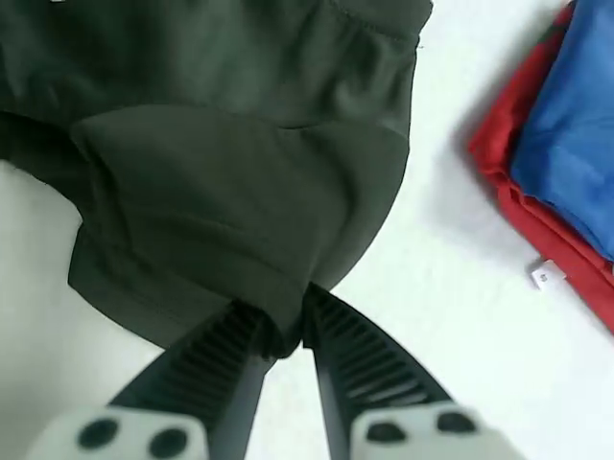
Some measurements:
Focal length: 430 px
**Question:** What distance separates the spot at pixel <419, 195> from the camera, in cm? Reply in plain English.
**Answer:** Measured from the camera, the spot at pixel <419, 195> is 25.0cm away.

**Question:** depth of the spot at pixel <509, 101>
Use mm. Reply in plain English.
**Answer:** The spot at pixel <509, 101> lies at roughly 241mm from the camera.

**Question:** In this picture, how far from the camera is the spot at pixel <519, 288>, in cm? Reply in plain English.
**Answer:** The estimated depth of the spot at pixel <519, 288> from the camera is 25.7cm.

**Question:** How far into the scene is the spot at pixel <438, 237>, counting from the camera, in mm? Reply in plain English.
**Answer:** In camera coordinates, the spot at pixel <438, 237> has a depth of 251mm.

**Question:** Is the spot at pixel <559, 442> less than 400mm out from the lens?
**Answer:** Yes.

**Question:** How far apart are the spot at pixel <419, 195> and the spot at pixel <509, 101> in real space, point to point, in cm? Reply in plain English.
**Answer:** The distance from the spot at pixel <419, 195> to the spot at pixel <509, 101> is 7.1cm.

